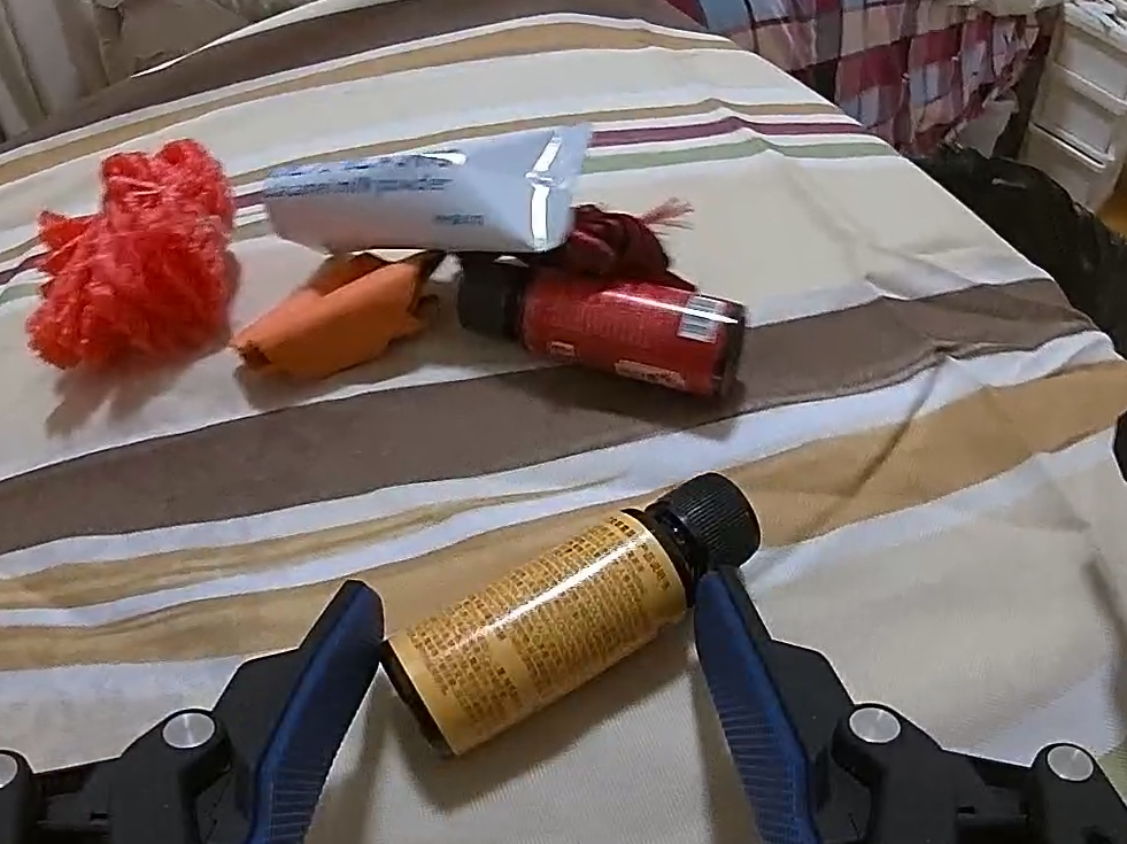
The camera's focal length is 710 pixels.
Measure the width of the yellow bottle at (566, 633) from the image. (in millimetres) approx. 23 mm
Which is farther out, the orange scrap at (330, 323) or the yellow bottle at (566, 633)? the orange scrap
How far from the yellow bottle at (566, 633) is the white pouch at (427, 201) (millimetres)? approx. 109 mm
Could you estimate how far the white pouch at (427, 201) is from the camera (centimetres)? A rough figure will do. approx. 17 cm
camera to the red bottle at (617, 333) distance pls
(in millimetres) approx. 160 mm
